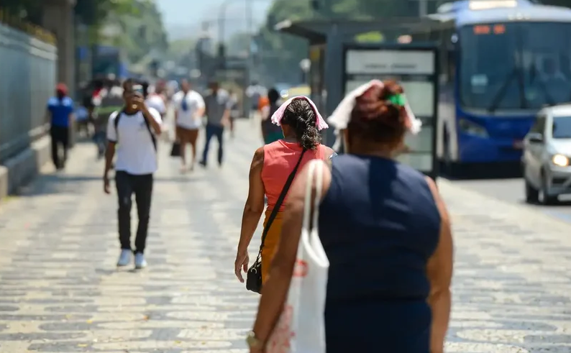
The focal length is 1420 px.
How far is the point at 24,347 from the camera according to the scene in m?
8.59

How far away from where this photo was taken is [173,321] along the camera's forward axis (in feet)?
31.5

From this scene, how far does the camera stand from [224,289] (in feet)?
37.1

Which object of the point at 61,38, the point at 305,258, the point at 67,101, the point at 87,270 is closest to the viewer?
the point at 305,258

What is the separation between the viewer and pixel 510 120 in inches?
1072

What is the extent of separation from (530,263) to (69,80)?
83.7ft

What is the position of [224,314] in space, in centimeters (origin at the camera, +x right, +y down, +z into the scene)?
(-43, 96, 994)

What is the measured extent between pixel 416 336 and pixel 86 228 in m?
12.2

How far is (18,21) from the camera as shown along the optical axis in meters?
23.5

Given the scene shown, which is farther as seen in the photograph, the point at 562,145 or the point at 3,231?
the point at 562,145

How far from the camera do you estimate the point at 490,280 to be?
11857 millimetres

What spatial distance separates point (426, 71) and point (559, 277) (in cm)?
720

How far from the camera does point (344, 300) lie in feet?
14.0

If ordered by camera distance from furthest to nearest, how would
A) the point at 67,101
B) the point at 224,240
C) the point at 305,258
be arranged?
the point at 67,101 → the point at 224,240 → the point at 305,258

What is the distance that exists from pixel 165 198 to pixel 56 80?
653 inches

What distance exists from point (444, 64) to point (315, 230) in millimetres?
25108

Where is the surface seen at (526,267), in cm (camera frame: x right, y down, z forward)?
(215, 81, 1274)

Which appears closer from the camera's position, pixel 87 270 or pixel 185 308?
pixel 185 308

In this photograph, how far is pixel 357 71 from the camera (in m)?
18.6

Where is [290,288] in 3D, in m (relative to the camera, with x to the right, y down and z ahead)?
(0.02, 0.34, 4.31)

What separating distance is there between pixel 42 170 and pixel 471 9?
9.03 meters

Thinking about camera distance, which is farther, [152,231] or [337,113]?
[152,231]

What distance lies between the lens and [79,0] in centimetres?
5053
